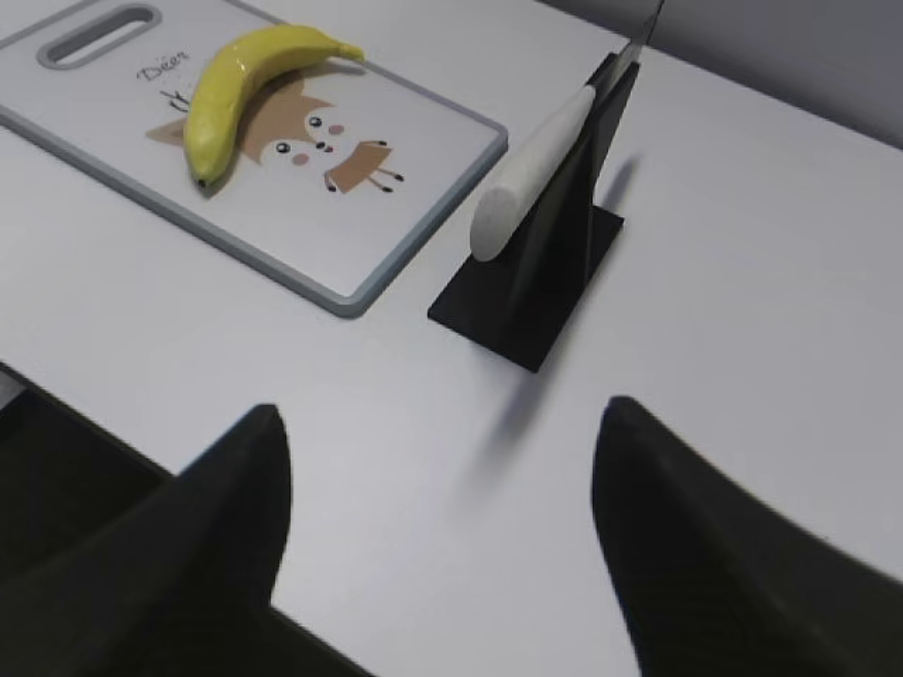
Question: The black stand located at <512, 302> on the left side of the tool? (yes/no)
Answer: no

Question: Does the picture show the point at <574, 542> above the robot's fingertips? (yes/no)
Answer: No.

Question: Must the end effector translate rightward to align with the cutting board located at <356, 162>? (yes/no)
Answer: no

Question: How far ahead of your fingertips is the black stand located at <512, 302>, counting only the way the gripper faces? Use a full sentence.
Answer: Projected onto the approach axis, the distance from the fingertips to the black stand located at <512, 302> comes to 10.5 in.

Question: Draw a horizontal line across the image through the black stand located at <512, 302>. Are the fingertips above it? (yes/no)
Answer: No.

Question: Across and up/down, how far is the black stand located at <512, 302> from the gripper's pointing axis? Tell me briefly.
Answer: Move 1.7 in right and 3.4 in down.

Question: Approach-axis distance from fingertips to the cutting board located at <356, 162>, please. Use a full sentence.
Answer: The forward distance from the fingertips along the approach axis to the cutting board located at <356, 162> is 15.7 in.

